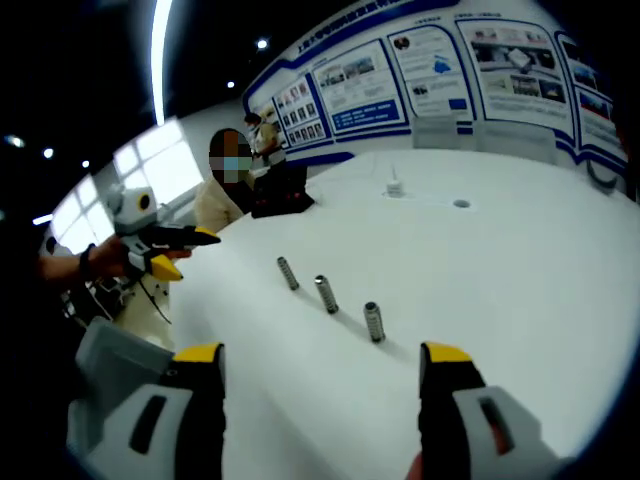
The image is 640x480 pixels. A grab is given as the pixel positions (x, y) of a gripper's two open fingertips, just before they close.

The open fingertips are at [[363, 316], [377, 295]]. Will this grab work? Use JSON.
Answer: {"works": false, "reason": "finger_hits_object"}

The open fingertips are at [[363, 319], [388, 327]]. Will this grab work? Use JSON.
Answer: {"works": true}

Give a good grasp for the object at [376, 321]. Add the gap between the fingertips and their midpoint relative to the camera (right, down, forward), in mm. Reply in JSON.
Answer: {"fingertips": [[367, 337], [382, 313]], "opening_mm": 32, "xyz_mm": [52, 78, 197]}

